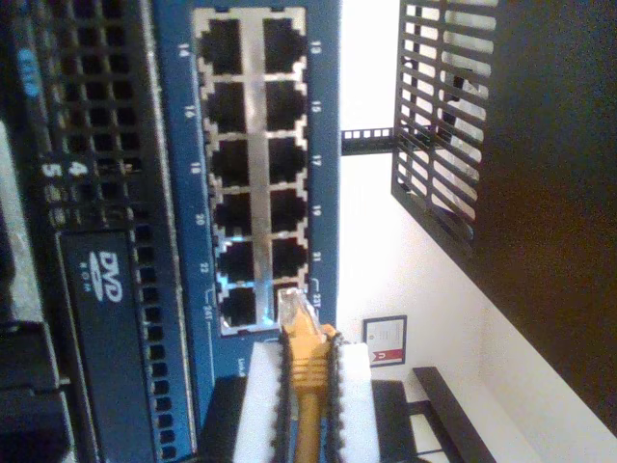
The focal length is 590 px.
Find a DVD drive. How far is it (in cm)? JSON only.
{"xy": [101, 319], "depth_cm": 14.6}
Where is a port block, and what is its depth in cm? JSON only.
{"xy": [253, 174], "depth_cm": 15.1}
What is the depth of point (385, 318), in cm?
452.8
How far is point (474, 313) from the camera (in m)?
4.65
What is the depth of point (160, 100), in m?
0.13
